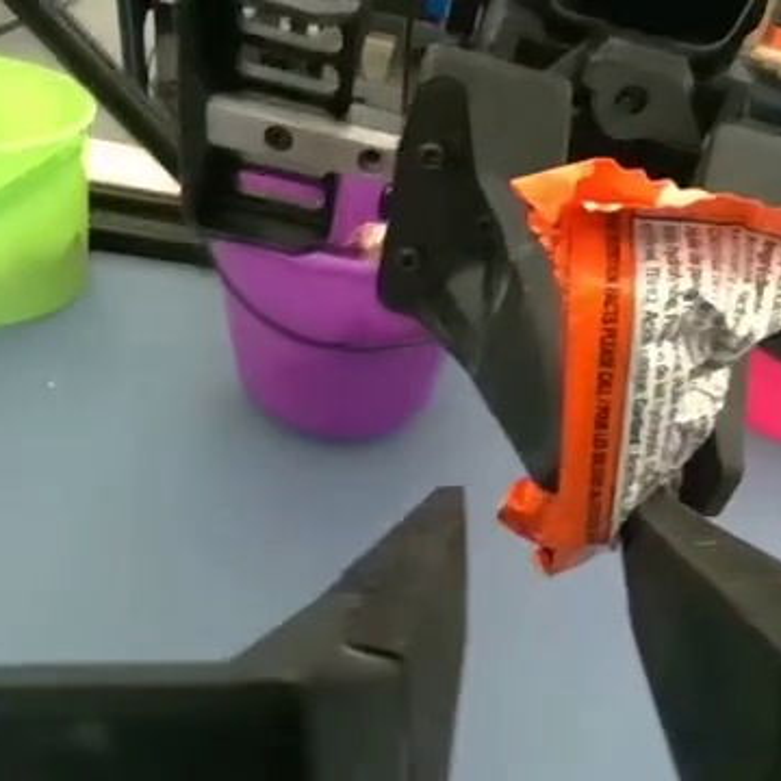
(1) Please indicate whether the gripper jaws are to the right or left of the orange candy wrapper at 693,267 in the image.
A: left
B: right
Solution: A
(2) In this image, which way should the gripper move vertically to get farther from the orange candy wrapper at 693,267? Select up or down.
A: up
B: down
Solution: B
